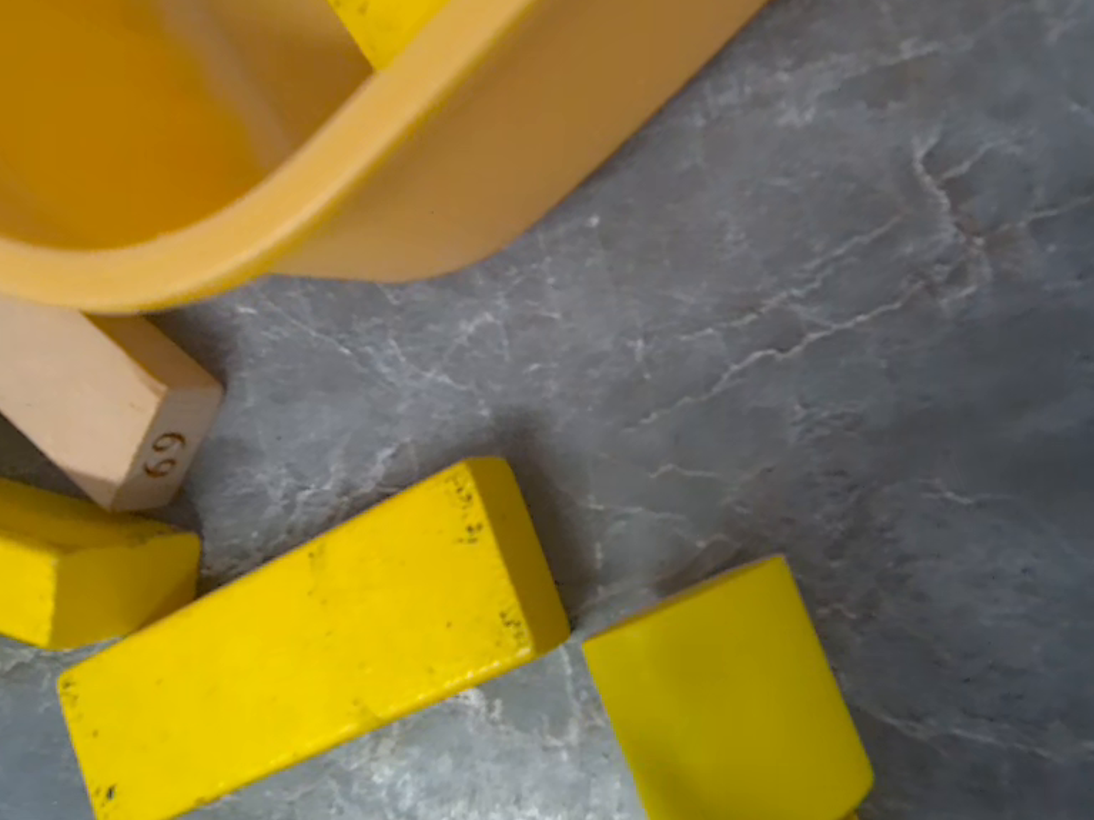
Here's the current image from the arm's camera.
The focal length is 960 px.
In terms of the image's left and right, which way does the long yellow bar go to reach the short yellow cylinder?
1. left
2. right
2. right
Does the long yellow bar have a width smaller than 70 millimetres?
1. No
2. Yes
2. Yes
